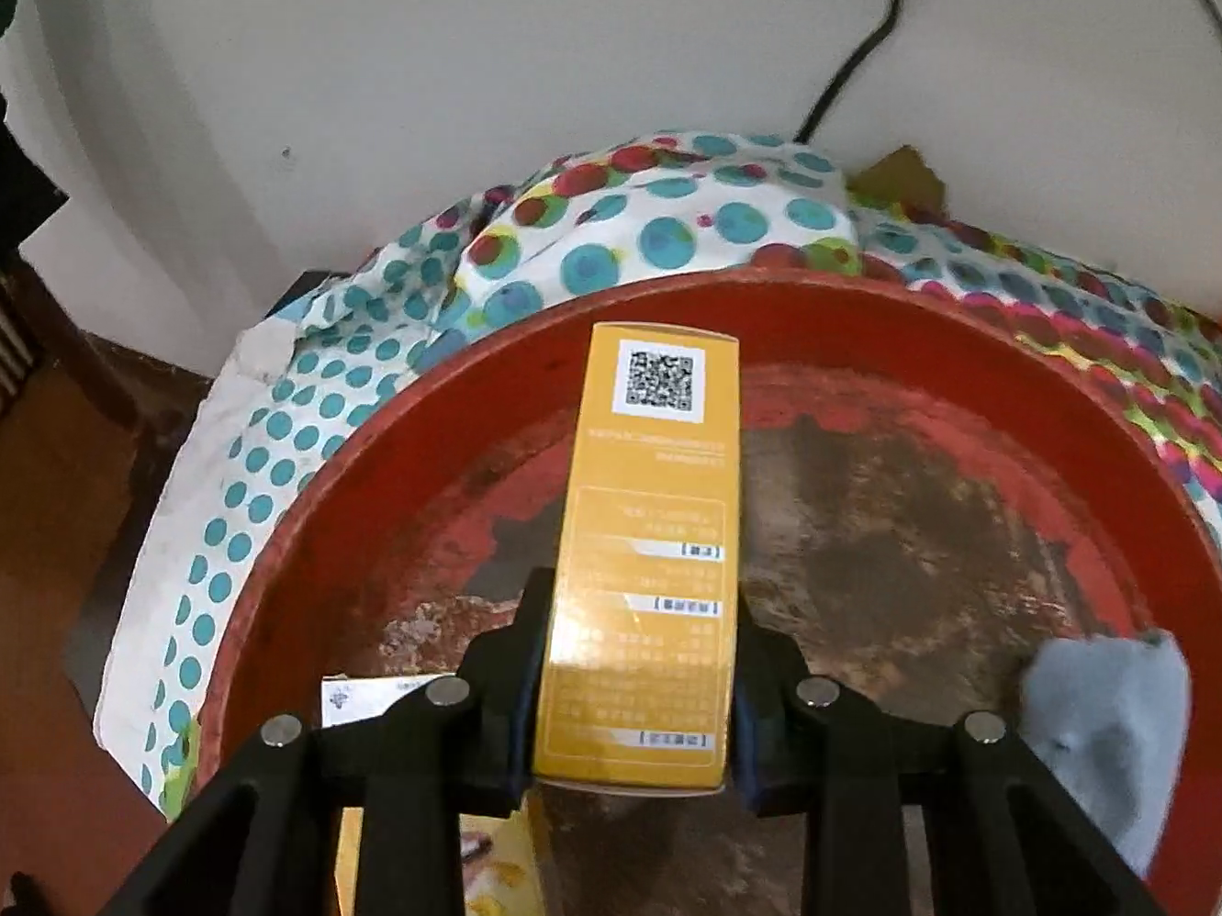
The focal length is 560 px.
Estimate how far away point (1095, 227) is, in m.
0.24
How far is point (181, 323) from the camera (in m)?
0.79
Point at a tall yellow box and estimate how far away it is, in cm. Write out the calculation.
Pixel: (641, 633)
Opposite edges: (559, 551), (737, 566)
Apparent size = √((737 - 559)² + (566 - 551)²) = 179 px
Actual size ≈ 3.0 cm
Depth = focal length · actual size / apparent size = 560 · 3.0 / 179 = 9.4 cm
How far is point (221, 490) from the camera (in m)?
0.36
